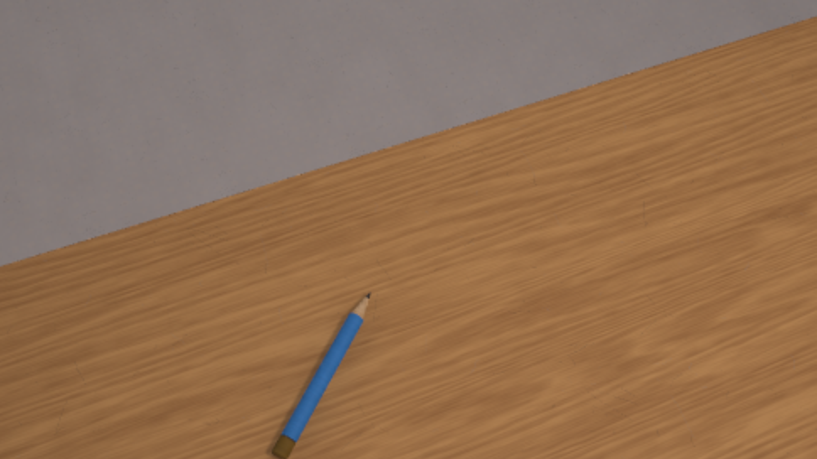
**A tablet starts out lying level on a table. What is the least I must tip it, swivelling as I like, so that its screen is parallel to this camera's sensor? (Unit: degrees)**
32°.

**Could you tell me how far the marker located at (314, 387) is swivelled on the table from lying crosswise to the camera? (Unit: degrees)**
65°.

